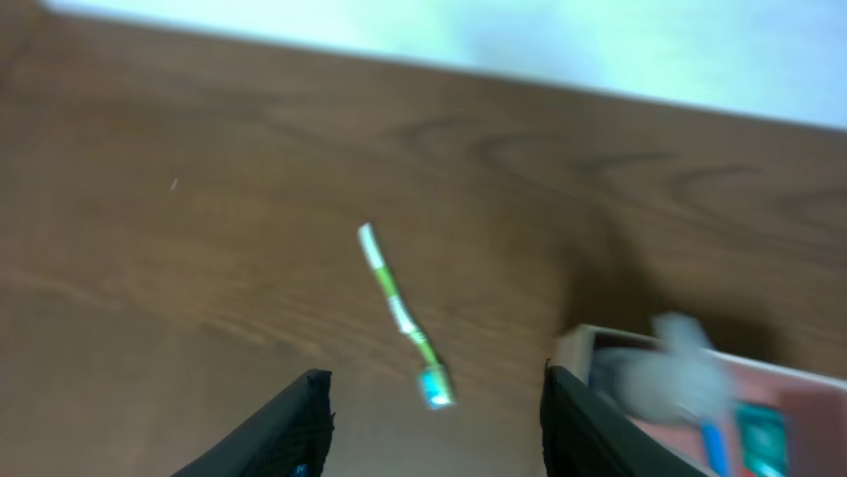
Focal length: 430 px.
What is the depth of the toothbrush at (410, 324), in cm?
41.7
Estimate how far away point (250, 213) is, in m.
0.455
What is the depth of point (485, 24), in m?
0.434
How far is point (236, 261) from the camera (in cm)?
43.8
